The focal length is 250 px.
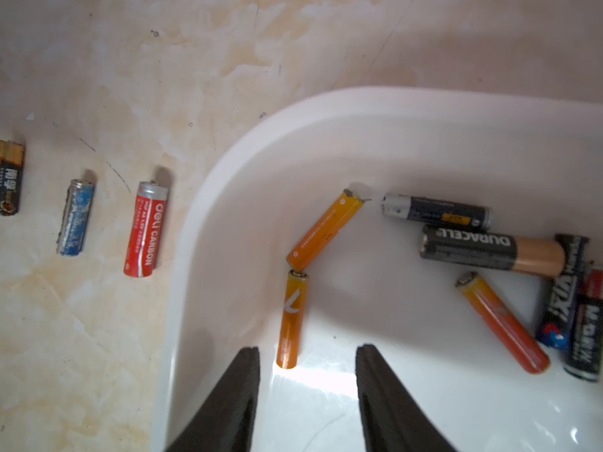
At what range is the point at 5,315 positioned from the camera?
0.574ft

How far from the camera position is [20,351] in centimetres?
17.4

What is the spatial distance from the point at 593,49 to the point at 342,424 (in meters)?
0.19

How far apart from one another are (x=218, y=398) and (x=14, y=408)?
0.702ft

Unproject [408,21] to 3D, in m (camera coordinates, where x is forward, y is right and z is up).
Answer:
(0.115, 0.049, 0.088)

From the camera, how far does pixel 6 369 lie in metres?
0.18

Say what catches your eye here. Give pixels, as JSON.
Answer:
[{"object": "box", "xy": [214, 187]}]

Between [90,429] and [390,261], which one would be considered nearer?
[390,261]

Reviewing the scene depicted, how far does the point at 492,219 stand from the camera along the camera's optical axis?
10.2cm

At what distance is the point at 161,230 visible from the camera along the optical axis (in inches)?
5.73

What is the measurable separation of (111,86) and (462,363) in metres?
0.23

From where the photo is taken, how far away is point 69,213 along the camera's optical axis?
5.84 inches

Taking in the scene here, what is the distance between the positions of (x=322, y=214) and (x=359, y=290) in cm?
3.8

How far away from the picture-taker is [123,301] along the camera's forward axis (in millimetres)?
155

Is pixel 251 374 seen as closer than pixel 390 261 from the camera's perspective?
Yes

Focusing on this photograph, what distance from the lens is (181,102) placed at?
0.14 metres

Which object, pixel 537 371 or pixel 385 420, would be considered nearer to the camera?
pixel 385 420

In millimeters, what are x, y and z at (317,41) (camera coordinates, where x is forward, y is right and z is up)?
(123, 8, 85)
